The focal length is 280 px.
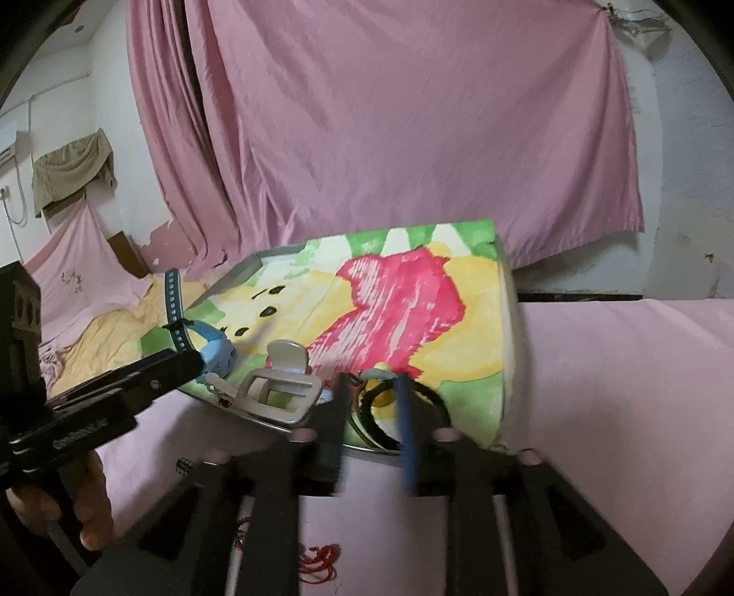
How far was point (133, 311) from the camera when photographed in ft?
4.580

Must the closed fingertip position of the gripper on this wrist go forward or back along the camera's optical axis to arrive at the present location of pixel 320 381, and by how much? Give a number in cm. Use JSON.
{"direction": "forward", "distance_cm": 3.0}

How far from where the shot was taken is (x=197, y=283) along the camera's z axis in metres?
1.381

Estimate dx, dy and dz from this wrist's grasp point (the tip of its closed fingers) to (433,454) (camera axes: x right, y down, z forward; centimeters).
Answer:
(1.7, 0.4, -6.0)

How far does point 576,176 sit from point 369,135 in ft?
2.174

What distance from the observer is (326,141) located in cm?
78.9

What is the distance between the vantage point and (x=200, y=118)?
0.926 metres

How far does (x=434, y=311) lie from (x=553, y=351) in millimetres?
106

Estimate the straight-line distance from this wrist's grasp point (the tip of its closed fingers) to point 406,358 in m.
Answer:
0.076

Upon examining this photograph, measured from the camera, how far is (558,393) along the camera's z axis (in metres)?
0.144

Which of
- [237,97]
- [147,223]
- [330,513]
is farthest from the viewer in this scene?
[147,223]

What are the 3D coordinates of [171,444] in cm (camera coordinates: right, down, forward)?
(-16.5, 11.3, 17.3)

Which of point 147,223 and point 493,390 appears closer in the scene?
point 493,390

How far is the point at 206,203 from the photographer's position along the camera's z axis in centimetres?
123.5

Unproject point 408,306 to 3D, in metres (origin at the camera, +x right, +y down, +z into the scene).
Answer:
(0.036, -0.002, 0.253)

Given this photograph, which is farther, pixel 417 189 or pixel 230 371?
pixel 417 189

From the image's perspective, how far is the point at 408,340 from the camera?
21.7cm

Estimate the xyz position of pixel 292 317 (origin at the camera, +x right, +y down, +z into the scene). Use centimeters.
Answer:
(-7.9, 0.8, 28.2)

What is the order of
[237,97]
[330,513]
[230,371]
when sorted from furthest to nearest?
[237,97], [230,371], [330,513]

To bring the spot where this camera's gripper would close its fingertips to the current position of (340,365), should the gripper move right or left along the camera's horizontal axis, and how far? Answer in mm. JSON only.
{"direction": "left", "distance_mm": 23}

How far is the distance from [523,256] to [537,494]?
0.932 meters

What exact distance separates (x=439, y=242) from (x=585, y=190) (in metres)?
0.775

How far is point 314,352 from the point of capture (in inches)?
8.99

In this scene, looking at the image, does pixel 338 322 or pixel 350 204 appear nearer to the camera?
pixel 338 322

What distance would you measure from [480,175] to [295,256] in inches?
26.45

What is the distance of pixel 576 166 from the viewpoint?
602 mm
